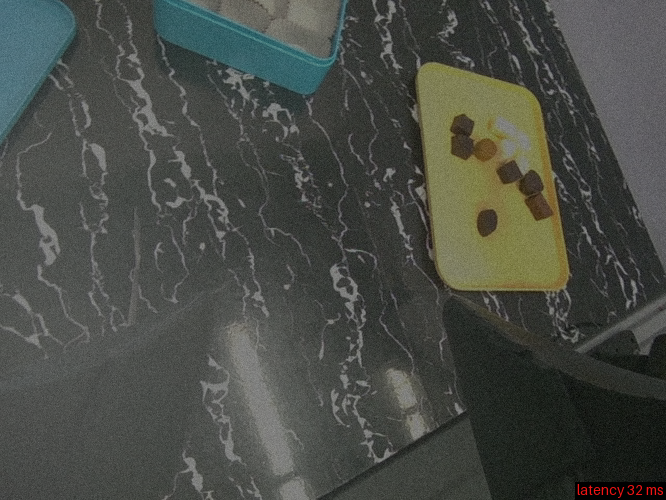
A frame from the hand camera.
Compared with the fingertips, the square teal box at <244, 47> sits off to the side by 91 millimeters left.
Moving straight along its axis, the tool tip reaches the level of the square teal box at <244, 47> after 339 millimeters.
